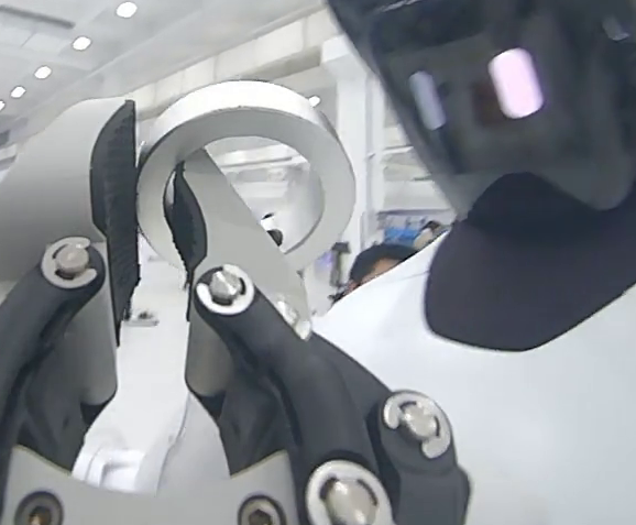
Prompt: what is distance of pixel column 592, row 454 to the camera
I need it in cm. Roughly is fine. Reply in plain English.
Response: Close to 28 centimeters.

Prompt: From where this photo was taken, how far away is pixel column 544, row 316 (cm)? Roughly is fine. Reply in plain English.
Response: It's roughly 34 centimeters from the lens.

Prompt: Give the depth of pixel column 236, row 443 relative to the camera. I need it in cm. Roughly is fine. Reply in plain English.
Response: Estimated at 9 centimeters.

